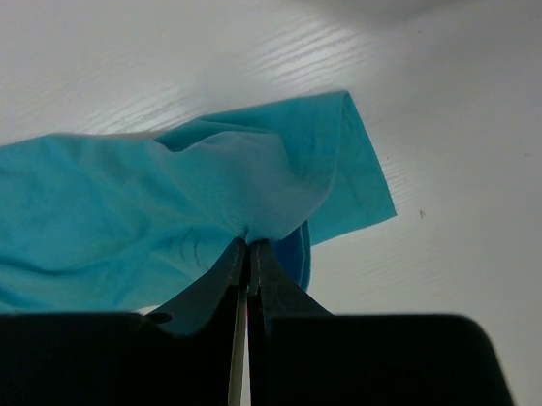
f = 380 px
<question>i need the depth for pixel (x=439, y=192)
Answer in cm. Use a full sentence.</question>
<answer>In this image, the depth of pixel (x=439, y=192) is roughly 28.2 centimetres.</answer>
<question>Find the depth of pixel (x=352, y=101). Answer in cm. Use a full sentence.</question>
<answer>The camera sees pixel (x=352, y=101) at a depth of 26.2 centimetres.</answer>
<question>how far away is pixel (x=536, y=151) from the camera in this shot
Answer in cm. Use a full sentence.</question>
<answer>Pixel (x=536, y=151) lies at roughly 27.7 centimetres from the camera.</answer>
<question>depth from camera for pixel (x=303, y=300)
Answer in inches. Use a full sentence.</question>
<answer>From the viewpoint of this photo, pixel (x=303, y=300) is 3.3 inches away.</answer>
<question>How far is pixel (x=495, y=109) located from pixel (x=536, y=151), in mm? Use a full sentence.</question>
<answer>As the crow flies, pixel (x=495, y=109) to pixel (x=536, y=151) is 45 millimetres.</answer>
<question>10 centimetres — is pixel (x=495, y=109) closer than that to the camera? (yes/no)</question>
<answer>no</answer>
